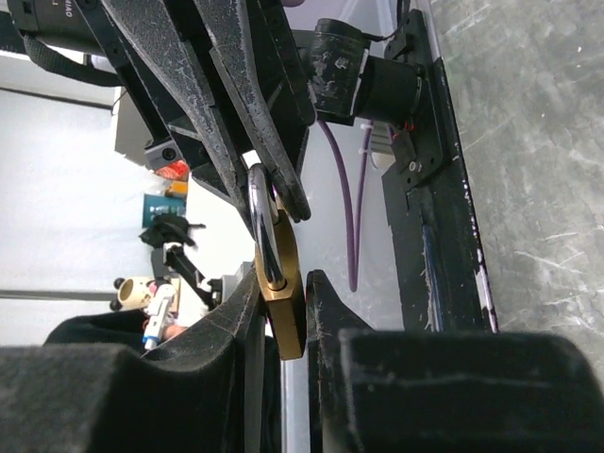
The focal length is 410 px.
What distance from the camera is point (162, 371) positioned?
0.044 m

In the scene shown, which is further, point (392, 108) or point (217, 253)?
point (217, 253)

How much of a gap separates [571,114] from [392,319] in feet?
0.847

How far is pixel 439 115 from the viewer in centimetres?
38.9

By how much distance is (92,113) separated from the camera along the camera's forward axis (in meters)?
3.046

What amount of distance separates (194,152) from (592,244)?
23.3 cm

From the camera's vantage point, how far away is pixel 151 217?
105.31 inches

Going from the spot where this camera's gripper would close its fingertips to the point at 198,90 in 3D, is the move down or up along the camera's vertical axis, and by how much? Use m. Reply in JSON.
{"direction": "up", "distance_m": 0.058}

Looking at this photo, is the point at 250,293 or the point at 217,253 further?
the point at 217,253

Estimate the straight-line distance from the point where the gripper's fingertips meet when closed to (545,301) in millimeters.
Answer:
206

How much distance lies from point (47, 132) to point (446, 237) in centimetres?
325.8

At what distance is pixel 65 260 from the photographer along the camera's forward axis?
259.1 cm

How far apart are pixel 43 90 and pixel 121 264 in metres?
1.500

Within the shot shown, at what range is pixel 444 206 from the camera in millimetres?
376

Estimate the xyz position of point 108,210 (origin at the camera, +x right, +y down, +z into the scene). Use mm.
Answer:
(-1312, -106, 2774)

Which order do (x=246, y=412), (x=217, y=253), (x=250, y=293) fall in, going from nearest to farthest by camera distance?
(x=246, y=412), (x=250, y=293), (x=217, y=253)

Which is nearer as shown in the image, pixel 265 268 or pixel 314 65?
pixel 265 268

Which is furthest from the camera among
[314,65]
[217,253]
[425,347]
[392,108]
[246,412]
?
[217,253]

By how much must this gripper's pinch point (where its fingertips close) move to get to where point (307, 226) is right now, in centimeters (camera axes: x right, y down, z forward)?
(1.3, -1.9, 59.7)

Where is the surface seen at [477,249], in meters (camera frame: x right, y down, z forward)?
(0.143, 0.019, 0.332)

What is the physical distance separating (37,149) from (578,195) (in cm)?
330.3

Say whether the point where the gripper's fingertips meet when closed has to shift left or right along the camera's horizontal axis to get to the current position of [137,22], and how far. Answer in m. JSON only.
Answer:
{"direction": "left", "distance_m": 0.048}

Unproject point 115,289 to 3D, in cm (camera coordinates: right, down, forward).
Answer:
(-117.9, 39.6, 259.6)

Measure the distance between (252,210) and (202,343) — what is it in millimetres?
42

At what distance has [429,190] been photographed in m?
0.398

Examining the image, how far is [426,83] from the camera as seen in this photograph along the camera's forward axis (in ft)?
1.330

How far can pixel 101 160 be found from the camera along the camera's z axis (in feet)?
9.542
